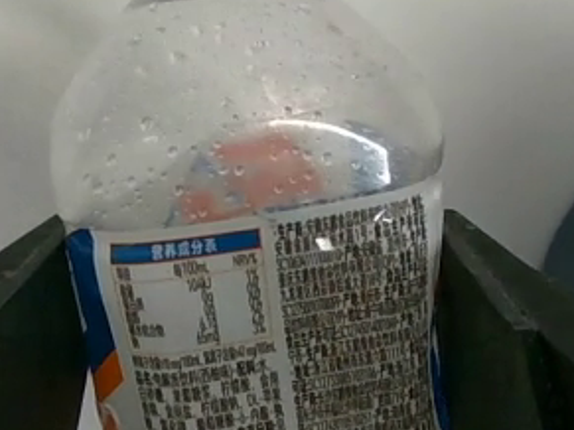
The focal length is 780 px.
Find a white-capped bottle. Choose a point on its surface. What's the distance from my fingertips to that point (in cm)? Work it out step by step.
Where the fingertips would meet: pixel (264, 225), depth ≈ 14.9 cm
White-capped bottle: pixel (245, 143), depth ≈ 11.4 cm
Ahead = object depth − fingertip depth = 11.4 − 14.9 = -3.5 cm
Right of the fingertips ≈ -0.1 cm
Down from the fingertips ≈ -1.7 cm
Distance = √(ahead² + right² + down²) = √((-3.5)² + (-0.1)² + (-1.7)²) = 3.9 cm
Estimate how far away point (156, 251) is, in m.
0.113
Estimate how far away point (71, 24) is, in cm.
23.4
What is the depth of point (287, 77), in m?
0.119
